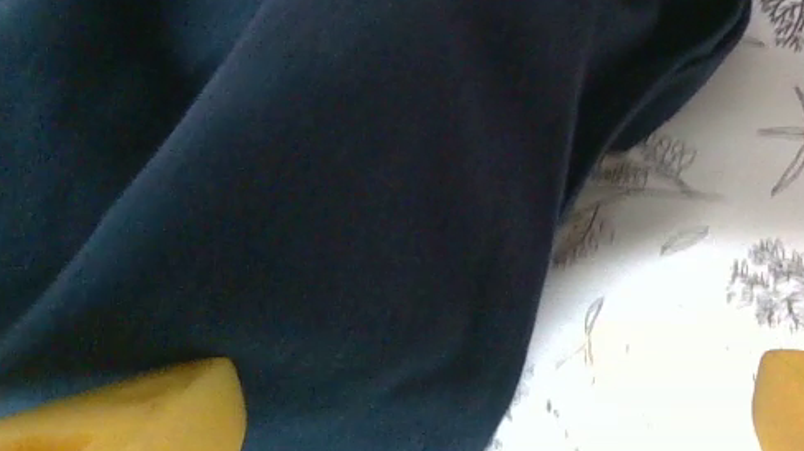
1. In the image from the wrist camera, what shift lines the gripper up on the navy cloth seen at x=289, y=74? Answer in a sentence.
Move 2.8 cm to the left and 4.3 cm up to align with the navy cloth seen at x=289, y=74.
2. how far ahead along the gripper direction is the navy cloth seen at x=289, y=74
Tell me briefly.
The navy cloth seen at x=289, y=74 is 1.2 cm ahead.
